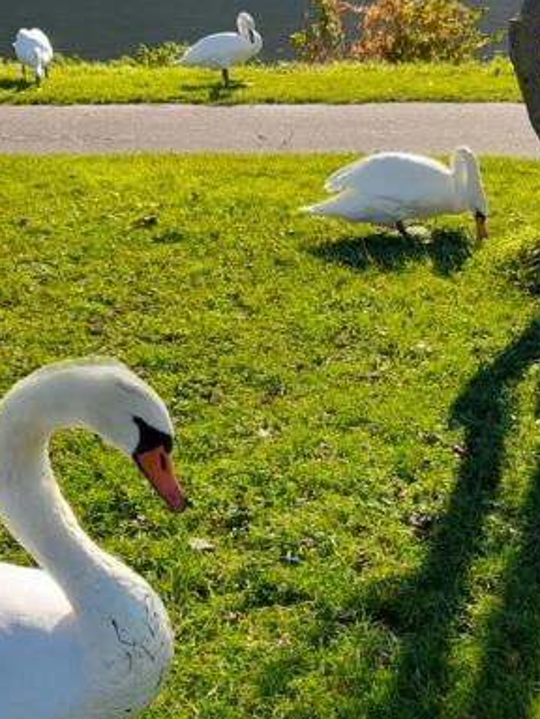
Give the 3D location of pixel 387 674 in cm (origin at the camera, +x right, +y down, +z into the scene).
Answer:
(43, 116, 420)

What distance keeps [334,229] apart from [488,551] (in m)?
4.53

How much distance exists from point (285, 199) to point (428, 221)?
49.0 inches

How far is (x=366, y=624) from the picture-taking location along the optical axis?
14.8ft

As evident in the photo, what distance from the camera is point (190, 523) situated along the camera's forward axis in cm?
524

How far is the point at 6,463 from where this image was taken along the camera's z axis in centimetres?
338

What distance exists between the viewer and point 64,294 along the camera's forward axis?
25.8 ft

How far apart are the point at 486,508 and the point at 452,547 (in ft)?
1.19

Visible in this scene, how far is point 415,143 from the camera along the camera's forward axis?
1178 centimetres

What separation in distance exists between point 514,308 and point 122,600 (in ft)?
15.5

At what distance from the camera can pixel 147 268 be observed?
8.28 meters

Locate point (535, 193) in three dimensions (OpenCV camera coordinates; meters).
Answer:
(2.20, -1.37, 9.67)

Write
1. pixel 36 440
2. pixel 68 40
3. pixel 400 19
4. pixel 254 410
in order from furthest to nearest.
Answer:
pixel 68 40, pixel 400 19, pixel 254 410, pixel 36 440

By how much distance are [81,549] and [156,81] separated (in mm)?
13479

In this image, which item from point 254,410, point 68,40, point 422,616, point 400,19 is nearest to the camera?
point 422,616

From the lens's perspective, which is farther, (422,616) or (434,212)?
(434,212)

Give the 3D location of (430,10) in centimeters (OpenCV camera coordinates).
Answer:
(266, -578, 1953)

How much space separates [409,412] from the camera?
614 cm

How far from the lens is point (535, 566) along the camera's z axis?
4808mm

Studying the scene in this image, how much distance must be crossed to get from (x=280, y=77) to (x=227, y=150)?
4525 millimetres

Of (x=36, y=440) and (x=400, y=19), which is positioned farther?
(x=400, y=19)

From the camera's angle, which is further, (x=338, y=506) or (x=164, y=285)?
(x=164, y=285)

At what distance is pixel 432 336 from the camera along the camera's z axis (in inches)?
278
